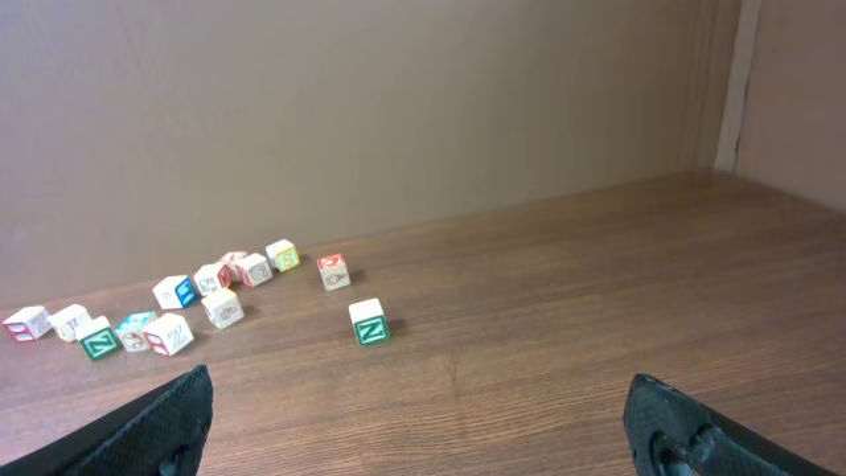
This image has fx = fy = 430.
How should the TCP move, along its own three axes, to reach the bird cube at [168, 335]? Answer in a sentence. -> The fingertips will meet the bird cube at [168, 335] after a gripper-frame move of 26 cm to the left, 20 cm down and 28 cm forward.
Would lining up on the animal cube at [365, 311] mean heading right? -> No
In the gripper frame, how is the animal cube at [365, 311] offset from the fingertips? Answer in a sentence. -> Move the gripper 5 cm to the left, 16 cm down and 27 cm forward.
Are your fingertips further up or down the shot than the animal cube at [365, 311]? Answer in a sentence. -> The fingertips are further down in the shot.
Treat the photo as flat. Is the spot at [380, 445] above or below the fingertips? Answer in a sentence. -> In the photo, the spot at [380, 445] is below the fingertips.
